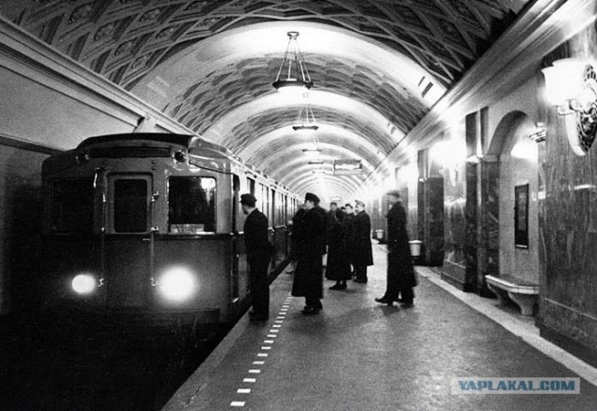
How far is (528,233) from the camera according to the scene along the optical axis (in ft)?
30.8

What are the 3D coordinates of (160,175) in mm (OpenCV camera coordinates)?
(-1546, -341, 6711)

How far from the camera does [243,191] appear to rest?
8.30 metres

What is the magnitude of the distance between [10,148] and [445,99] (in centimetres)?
833

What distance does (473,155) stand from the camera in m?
11.0

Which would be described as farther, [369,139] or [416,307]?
[369,139]

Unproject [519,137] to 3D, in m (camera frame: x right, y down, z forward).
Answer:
(3.62, -1.11, 9.80)

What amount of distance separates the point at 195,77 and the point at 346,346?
10557mm

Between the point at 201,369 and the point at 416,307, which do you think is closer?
the point at 201,369

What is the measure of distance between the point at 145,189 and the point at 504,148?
6480mm

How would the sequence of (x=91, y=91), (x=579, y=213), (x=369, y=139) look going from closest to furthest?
(x=579, y=213) < (x=91, y=91) < (x=369, y=139)

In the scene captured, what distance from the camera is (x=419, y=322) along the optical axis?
7.77 metres

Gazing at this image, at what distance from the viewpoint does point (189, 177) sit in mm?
6793

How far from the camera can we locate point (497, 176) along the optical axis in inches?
416

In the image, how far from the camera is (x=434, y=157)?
16.6 m

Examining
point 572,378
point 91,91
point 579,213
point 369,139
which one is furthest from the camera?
point 369,139

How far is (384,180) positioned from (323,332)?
2263 centimetres

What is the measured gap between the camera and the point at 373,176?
111 feet

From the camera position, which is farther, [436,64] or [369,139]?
[369,139]

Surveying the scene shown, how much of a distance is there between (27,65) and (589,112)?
307 inches

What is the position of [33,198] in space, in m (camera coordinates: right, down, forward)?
(-4.29, -0.11, 9.65)

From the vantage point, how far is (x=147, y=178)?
22.1ft

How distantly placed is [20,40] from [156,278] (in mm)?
4381
